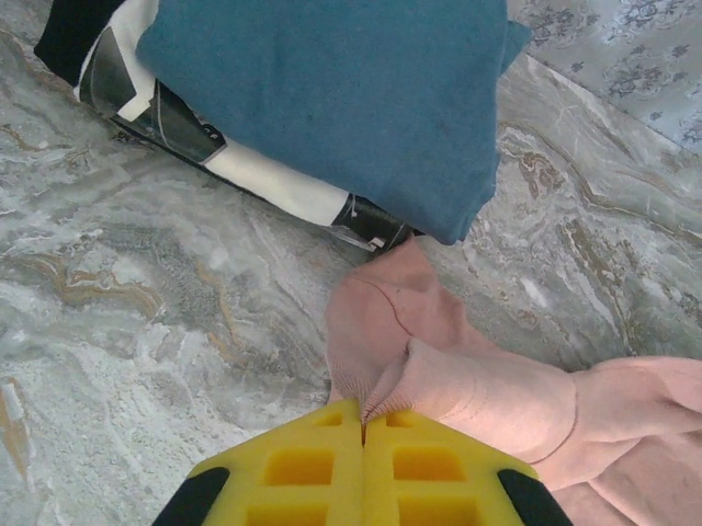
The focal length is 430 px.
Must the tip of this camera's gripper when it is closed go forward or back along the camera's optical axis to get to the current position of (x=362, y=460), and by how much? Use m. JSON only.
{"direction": "back", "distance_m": 0.027}

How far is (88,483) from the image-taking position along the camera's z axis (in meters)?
0.227

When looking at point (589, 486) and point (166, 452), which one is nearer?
point (166, 452)

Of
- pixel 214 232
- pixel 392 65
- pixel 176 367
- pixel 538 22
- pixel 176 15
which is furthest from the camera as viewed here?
pixel 538 22

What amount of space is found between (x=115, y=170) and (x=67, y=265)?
6.6cm

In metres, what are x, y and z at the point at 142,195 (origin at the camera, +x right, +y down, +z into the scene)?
(-0.137, -0.044, 0.273)

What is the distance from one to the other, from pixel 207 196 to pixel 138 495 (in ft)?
0.598

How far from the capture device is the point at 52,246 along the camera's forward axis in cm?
24.8

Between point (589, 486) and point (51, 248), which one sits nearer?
point (51, 248)

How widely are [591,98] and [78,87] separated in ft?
1.565

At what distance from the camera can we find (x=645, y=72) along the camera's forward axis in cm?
43.1

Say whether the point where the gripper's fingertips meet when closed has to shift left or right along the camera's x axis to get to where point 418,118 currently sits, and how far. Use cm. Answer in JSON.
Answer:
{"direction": "right", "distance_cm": 3.3}

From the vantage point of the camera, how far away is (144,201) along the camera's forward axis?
0.273m

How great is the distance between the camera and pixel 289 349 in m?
0.283

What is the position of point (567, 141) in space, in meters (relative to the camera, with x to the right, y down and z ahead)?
(0.214, -0.123, 0.433)

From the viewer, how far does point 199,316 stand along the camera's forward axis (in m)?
0.268

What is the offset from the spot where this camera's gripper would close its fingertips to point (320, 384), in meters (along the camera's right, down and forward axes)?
(-0.025, 0.045, 0.192)

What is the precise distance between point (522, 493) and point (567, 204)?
406 mm

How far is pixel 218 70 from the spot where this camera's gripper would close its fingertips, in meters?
0.176

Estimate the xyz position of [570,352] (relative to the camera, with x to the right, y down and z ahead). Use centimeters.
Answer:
(18.5, 7.6, 36.8)

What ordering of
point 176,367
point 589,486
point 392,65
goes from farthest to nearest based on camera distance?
1. point 589,486
2. point 176,367
3. point 392,65

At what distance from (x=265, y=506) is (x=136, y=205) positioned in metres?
0.256

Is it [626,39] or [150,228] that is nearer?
[150,228]

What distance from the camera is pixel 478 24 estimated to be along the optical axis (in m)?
0.272

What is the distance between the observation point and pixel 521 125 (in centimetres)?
41.4

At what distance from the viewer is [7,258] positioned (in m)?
0.239

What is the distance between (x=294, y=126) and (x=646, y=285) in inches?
15.39
